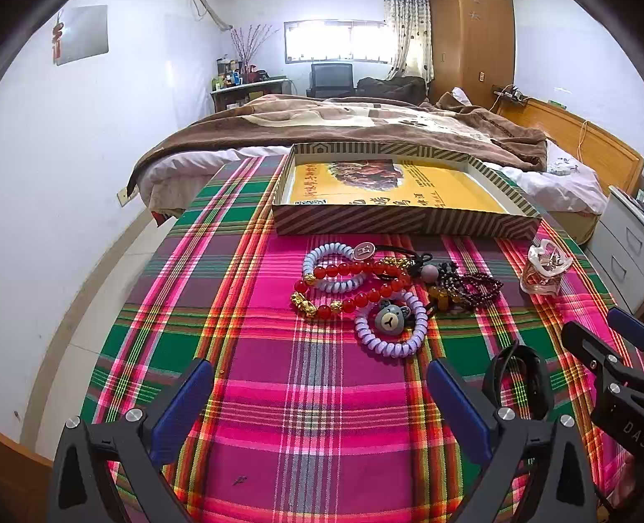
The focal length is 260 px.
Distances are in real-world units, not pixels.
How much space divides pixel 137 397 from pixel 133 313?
85 millimetres

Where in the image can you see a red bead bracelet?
(349, 287)

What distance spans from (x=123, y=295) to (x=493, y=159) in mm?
1616

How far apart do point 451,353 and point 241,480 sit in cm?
15.4

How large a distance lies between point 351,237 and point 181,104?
6.996 feet

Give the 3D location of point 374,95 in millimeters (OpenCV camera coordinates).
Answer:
(494, -1584, 2017)

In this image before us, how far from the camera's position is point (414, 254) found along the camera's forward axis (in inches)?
8.76

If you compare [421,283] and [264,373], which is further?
[421,283]

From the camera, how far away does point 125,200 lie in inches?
44.40

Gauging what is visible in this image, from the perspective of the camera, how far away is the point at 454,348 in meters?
0.153

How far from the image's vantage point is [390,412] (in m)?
0.124

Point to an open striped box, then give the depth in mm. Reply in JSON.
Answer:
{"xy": [403, 222], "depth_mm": 244}

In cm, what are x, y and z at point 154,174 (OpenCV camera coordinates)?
(-50.1, -27.4, 61.9)

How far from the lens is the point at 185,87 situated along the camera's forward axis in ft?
5.040

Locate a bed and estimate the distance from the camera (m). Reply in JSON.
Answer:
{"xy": [366, 119], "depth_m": 0.990}

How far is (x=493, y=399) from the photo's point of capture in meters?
0.109

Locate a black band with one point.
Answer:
(519, 380)

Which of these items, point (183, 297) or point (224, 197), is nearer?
point (183, 297)

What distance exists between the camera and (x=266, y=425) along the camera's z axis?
120 mm

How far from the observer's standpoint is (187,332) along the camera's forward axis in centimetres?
16.8

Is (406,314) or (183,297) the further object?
(183,297)
